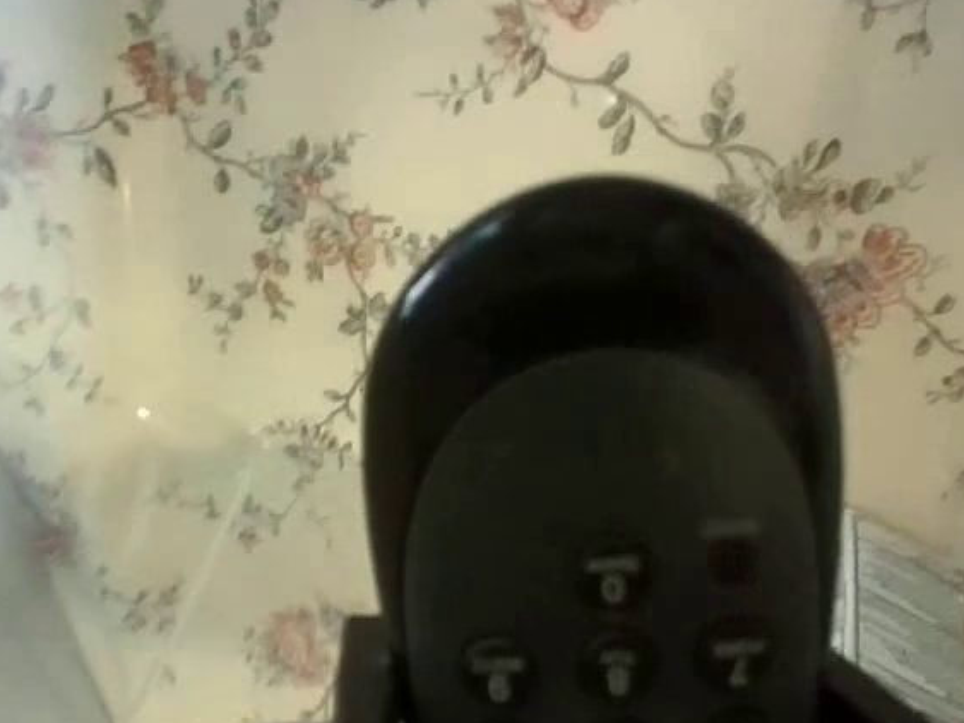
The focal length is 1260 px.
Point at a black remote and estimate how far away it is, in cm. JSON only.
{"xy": [605, 588], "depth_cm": 14.0}
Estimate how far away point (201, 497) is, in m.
0.50
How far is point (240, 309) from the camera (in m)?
0.45
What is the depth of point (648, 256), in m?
0.13
